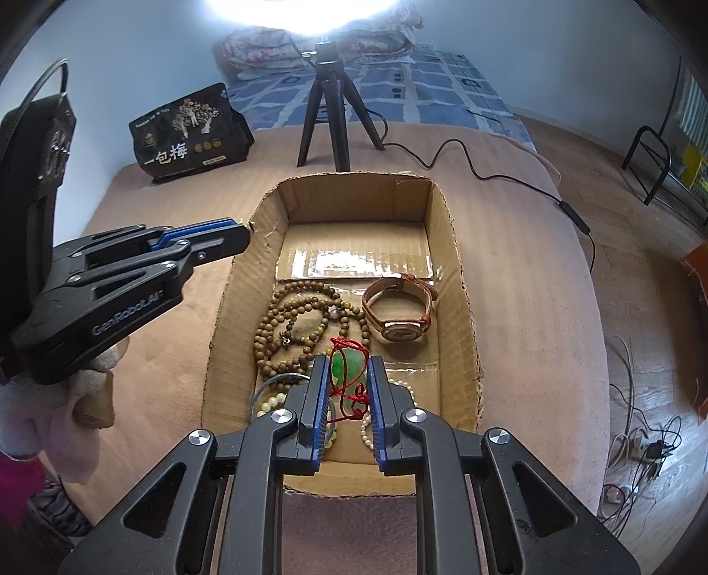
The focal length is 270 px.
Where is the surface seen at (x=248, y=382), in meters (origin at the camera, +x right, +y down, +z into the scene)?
(-0.083, 0.074, 0.208)

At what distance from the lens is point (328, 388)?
0.101m

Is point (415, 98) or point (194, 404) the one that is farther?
point (415, 98)

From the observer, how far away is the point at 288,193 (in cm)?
27.0

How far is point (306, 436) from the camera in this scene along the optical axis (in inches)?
2.91

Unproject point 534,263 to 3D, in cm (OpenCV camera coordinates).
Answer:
(21.1, -3.4, 25.5)

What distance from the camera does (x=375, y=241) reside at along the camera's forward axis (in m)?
0.277

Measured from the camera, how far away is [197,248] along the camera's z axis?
0.421 ft

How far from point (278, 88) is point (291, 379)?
0.851 m

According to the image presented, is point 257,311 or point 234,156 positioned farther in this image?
point 234,156

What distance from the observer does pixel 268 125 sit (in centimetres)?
50.1

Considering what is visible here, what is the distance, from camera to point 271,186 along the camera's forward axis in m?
0.361

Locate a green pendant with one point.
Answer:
(350, 369)

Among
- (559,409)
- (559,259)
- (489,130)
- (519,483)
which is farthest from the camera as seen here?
(489,130)

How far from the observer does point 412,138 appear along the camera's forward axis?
15.19 inches

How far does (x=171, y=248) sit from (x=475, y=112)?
0.647 metres

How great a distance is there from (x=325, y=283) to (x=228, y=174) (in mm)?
298

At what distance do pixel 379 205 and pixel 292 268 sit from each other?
4.43 inches
